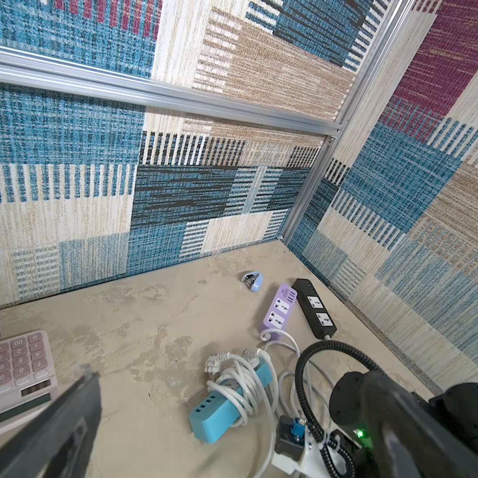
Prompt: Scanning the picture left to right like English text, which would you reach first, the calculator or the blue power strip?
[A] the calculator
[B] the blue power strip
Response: A

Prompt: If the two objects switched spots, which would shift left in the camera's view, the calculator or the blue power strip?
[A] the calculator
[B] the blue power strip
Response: B

